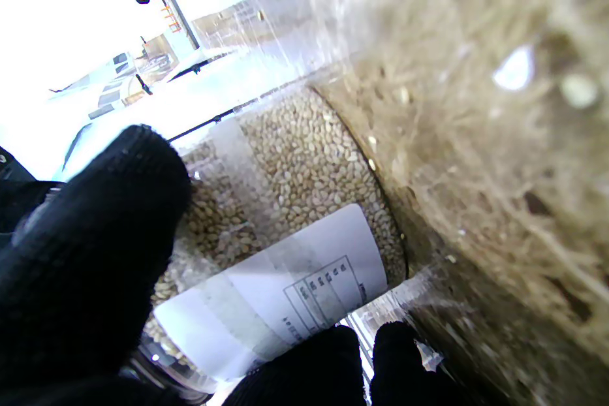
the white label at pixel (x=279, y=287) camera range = 9.5 centimeters
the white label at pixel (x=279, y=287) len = 6.1 centimeters
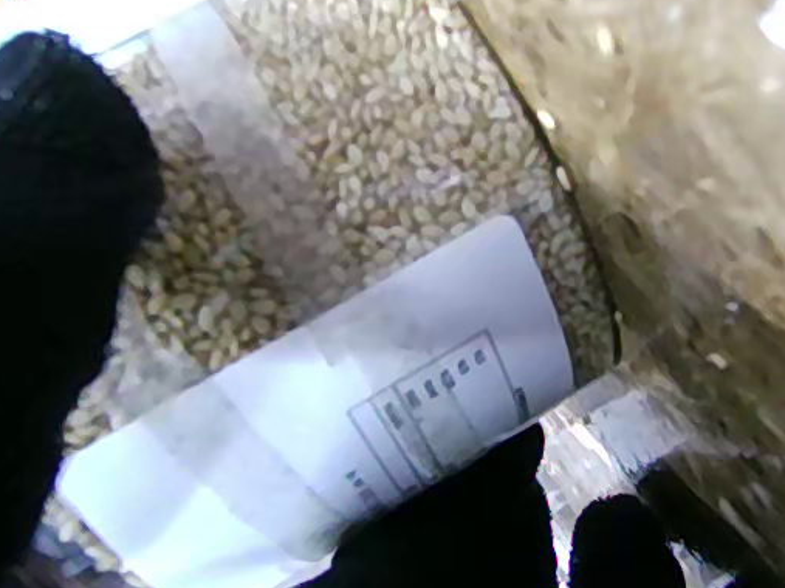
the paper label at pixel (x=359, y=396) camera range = 10.5 centimeters
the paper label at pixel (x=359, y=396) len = 6.1 centimeters
